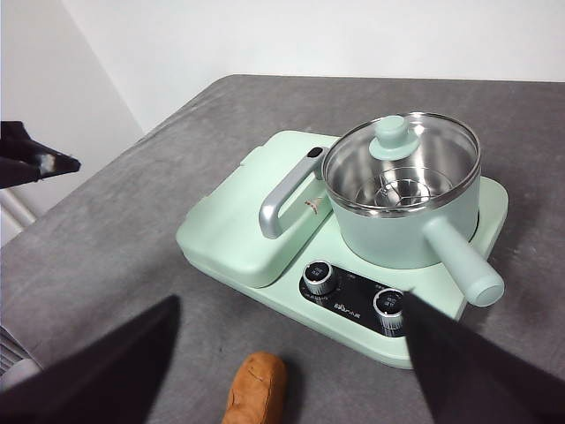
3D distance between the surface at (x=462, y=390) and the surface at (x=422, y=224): 29.1cm
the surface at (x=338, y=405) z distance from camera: 39.1cm
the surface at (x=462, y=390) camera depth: 8.7cm
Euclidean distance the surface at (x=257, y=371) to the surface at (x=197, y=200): 38.6cm
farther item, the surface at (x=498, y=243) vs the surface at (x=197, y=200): The surface at (x=197, y=200)
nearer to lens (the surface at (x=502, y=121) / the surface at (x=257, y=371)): The surface at (x=257, y=371)
